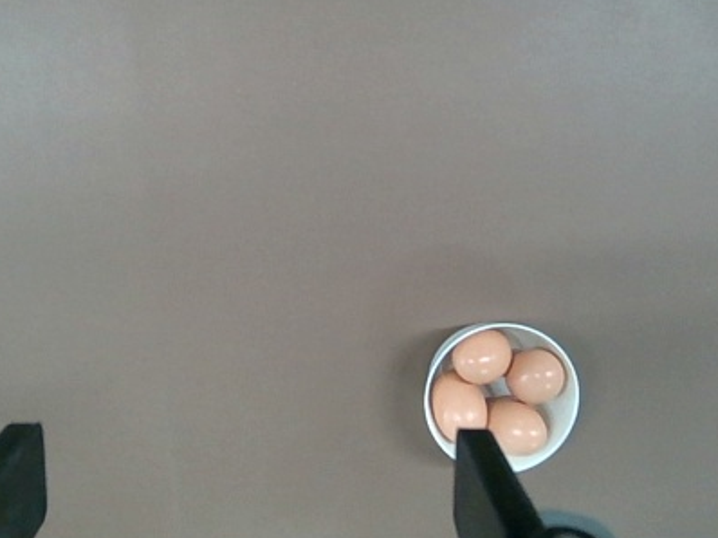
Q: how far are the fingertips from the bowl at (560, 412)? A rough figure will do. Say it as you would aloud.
forty-four centimetres
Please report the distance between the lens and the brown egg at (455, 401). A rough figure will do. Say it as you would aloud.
fifty-three centimetres
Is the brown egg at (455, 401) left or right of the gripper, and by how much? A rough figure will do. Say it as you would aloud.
thirteen centimetres right
